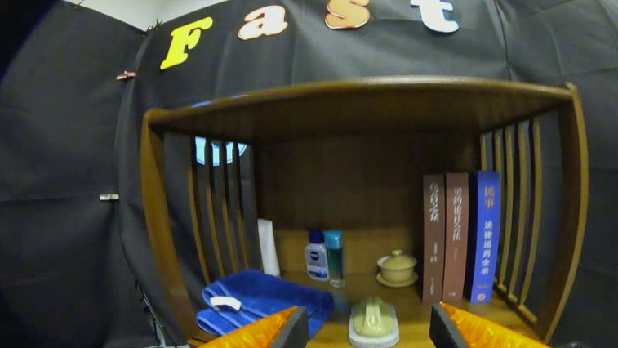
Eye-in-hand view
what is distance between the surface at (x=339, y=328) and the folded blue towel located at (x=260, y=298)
about 13.6 cm
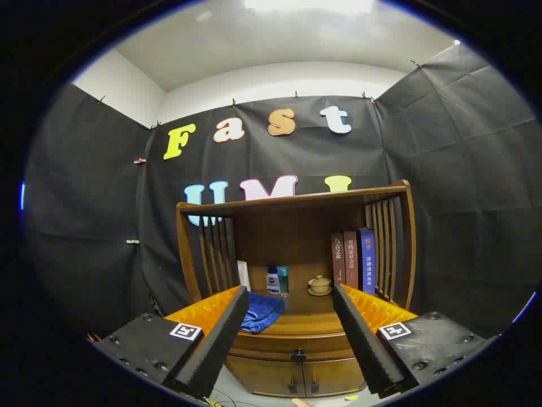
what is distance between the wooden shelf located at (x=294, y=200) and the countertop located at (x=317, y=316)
about 37.7 cm
